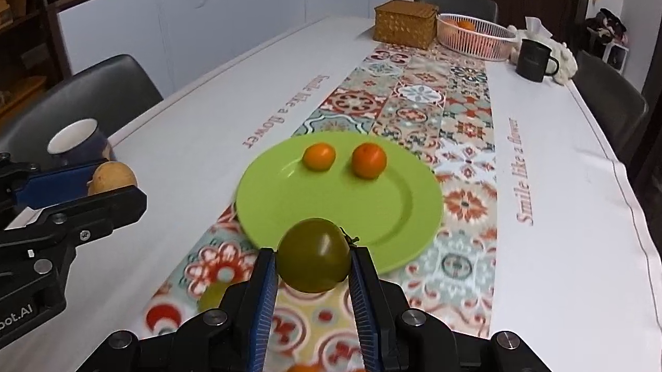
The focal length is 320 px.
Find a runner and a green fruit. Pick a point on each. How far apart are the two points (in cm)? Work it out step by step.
Runner: at (418, 109), depth: about 51.6 cm
Green fruit: at (315, 263), depth: about 10.4 cm
Difference in the image plane: about 22.1 cm
Depth difference = 51.6 - 10.4 = 41.2 cm
Straight-line distance = sqrt(difference in the image plane^2 + depth difference^2) = sqrt(22.1^2 + 41.2^2) = 46.8 cm
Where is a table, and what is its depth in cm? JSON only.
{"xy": [569, 229], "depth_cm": 29.9}
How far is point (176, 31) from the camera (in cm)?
107.2
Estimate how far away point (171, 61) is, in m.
1.107
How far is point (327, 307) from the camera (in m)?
0.252
